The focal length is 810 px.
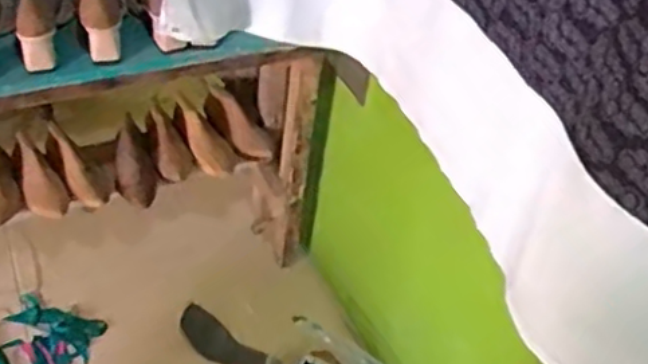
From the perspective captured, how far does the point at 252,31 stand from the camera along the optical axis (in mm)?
1319

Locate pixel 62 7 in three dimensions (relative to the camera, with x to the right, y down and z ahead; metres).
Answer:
(-0.409, -0.273, 1.236)

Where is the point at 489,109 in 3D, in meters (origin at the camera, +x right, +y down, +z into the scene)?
(0.208, -0.092, 1.056)

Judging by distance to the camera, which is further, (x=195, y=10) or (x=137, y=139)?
(x=137, y=139)

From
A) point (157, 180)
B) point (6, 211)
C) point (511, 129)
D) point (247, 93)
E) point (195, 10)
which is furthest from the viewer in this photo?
point (247, 93)

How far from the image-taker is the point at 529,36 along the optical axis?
35.82 inches

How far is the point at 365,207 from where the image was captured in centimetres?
158.1

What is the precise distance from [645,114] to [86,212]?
1.286 meters

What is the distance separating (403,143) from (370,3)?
0.280 metres

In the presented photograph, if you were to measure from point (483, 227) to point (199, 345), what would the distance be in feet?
2.264

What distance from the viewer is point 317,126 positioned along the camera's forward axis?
1516 mm

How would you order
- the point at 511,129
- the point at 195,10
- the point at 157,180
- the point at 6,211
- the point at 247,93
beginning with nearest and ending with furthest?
the point at 511,129, the point at 195,10, the point at 6,211, the point at 157,180, the point at 247,93

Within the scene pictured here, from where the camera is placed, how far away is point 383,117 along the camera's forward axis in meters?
1.444

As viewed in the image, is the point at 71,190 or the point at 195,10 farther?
the point at 71,190

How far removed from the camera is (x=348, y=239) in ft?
5.352

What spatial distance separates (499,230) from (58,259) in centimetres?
107.8

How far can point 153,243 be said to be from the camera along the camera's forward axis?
5.900ft

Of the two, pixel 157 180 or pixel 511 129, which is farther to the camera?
pixel 157 180

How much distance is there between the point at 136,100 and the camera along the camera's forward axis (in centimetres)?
203.0

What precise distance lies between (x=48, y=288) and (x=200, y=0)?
29.72 inches

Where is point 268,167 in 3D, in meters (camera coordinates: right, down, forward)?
(-0.113, -0.030, 1.665)

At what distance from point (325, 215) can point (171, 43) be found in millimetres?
526

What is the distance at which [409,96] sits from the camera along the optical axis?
1306 mm
